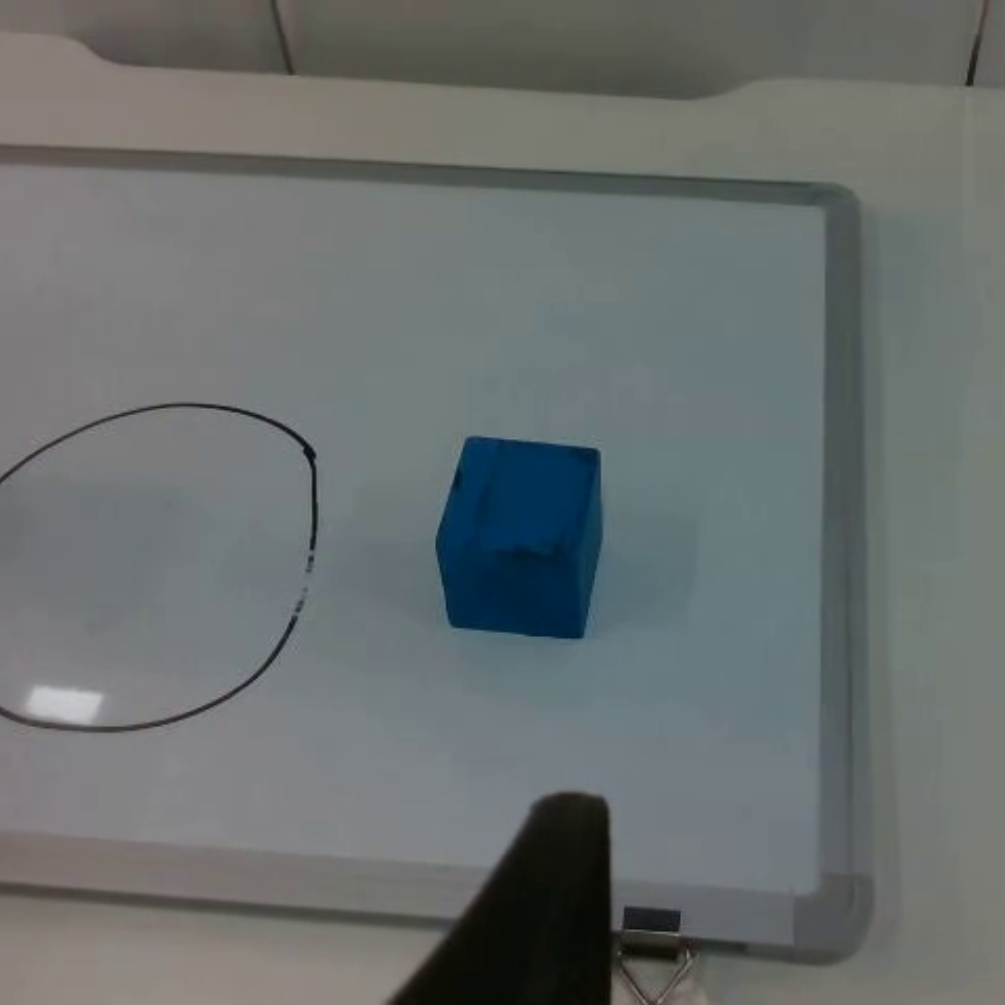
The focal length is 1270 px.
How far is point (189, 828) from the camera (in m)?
0.41
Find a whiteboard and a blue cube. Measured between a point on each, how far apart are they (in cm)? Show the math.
Whiteboard: at (629, 273), depth ≈ 59.5 cm
Blue cube: at (522, 537), depth ≈ 42.5 cm
Difference across the image ≈ 12.7 cm
Depth difference = 59.5 - 42.5 = 17.0 cm
Distance = sqrt(difference across the image^2 + depth difference^2) = sqrt(12.7^2 + 17.0^2) = 21.2 cm
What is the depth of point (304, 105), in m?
0.70
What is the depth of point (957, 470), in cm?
52.0
